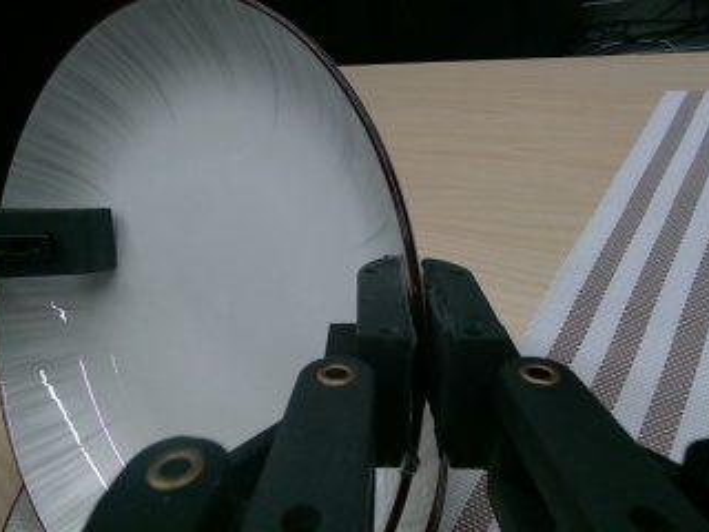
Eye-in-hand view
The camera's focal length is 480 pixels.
- distance from camera to the point at column 601, row 357: 0.213 m
- the point at column 65, row 211 observed depth: 0.168 m
- farther target (the point at column 373, row 362, the point at column 313, row 479): the point at column 373, row 362
- depth reading for the point at column 23, row 176: 0.182 m
- distance from the point at column 313, row 479 to the point at column 266, row 384: 0.103 m
- proximity winner the point at column 16, row 202 vs the point at column 266, row 384: the point at column 266, row 384
- distance the point at column 373, row 362 to the point at column 601, row 357: 0.179 m
